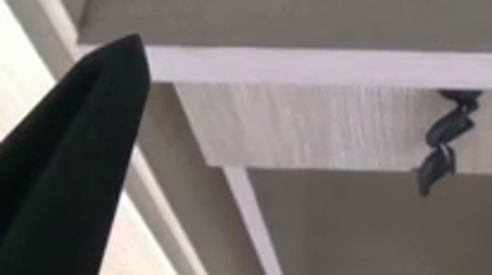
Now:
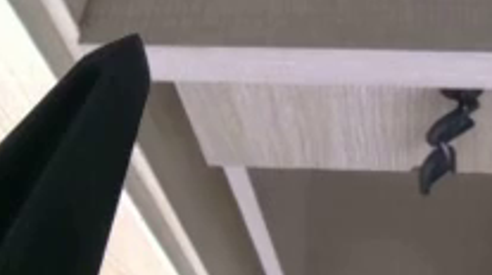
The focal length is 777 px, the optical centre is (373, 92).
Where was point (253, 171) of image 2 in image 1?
[252, 172]
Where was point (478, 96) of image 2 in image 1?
[478, 96]
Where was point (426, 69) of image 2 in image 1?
[426, 70]
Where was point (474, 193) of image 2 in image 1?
[473, 193]
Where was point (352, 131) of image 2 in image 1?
[351, 132]
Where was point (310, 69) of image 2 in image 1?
[309, 70]
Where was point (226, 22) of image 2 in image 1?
[226, 23]
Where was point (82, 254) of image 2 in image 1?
on the gripper
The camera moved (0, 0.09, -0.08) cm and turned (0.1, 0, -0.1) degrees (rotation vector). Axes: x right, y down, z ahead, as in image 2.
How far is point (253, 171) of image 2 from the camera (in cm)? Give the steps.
Same point in image 1: (252, 172)
Lens distortion: small
With the camera's turn undone = (252, 172) rotated by (-0.1, 0, 0.1) degrees = (252, 173)
Disparity in y = 173 - 171 = 2 px, too small to triangulate
Depth by eye: about 55.3 cm
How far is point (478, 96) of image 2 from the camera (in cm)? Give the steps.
Same point in image 1: (478, 96)
Lens distortion: small
With the camera's turn undone = (478, 96) rotated by (-0.1, 0, 0.1) degrees = (478, 98)
Disparity in y = 98 - 96 = 2 px, too small to triangulate
Depth by eye: about 40.8 cm
